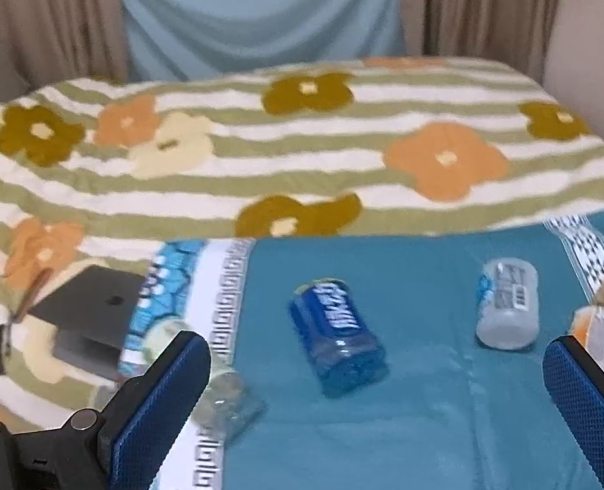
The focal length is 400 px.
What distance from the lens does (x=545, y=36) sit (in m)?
1.14

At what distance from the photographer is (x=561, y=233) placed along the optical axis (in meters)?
0.43

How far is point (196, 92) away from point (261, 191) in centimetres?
52.9

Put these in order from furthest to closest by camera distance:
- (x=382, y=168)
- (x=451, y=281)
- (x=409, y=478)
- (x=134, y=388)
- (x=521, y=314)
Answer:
(x=382, y=168) > (x=451, y=281) > (x=521, y=314) > (x=409, y=478) > (x=134, y=388)

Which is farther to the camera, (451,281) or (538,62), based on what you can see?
(538,62)

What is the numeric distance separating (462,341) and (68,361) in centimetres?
66.7

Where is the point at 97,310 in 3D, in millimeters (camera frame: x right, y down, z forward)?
(-353, 113, 607)

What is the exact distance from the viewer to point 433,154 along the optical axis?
86.9 cm

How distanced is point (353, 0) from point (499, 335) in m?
1.43

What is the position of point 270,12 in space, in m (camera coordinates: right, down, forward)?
(-0.158, -0.893, 1.355)

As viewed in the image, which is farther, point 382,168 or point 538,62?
point 538,62

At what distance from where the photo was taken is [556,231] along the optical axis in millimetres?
444

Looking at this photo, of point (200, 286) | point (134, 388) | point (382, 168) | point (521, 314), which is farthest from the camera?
point (382, 168)

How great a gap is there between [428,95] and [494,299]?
87.2cm

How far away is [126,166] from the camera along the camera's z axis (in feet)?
3.26

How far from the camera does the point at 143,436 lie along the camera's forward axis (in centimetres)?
7.8

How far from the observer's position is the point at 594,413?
2.66 inches

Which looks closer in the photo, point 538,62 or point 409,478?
point 409,478

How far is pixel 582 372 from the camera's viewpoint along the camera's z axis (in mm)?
77

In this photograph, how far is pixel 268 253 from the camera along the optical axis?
1.580 ft

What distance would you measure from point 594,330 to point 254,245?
391 mm

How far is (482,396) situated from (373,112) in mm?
836

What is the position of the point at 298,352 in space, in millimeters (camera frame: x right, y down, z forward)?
(-6, 106, 386)
